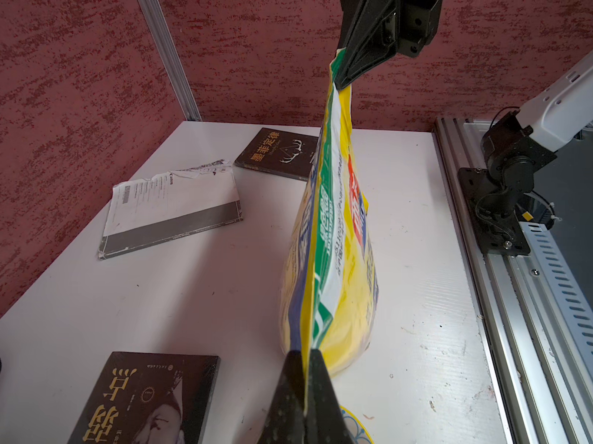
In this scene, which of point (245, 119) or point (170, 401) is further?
point (245, 119)

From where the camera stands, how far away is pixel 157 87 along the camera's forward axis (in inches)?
26.87

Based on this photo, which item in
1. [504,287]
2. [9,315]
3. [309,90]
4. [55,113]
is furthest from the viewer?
[309,90]

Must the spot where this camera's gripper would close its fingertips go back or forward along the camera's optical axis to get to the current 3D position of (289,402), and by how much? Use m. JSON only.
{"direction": "back", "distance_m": 0.027}

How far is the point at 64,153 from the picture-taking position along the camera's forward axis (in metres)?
0.482

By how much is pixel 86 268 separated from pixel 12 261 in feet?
0.343

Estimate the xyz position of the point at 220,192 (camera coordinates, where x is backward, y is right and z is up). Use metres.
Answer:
(-0.524, -0.158, 0.057)

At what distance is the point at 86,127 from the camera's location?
0.516 m

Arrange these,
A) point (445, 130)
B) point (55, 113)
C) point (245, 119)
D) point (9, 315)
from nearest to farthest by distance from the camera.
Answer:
point (9, 315) → point (55, 113) → point (445, 130) → point (245, 119)

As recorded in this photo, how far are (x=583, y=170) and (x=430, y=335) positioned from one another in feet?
1.645

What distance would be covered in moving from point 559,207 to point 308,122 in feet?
1.981

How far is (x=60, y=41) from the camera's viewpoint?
0.456 m

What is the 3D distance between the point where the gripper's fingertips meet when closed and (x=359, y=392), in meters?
0.260

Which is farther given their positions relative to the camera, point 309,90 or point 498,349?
point 309,90

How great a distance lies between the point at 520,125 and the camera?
33.1cm

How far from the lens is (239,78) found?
70.7 cm

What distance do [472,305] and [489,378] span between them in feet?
0.287

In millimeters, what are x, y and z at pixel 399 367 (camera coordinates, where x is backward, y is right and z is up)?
(-312, 130, -172)

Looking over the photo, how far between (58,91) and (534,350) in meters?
0.836

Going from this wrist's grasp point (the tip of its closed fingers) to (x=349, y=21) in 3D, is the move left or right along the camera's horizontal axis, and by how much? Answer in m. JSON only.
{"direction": "right", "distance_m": 0.046}

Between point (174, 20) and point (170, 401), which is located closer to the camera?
point (170, 401)

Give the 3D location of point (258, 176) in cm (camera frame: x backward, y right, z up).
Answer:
(-56.8, -8.5, 9.6)

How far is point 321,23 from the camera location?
0.575 m

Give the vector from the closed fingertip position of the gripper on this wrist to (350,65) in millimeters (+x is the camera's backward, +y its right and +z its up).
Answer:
(-145, 50, 192)

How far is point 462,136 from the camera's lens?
59.9 centimetres

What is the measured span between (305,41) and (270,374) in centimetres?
66.4

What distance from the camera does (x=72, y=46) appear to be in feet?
1.557
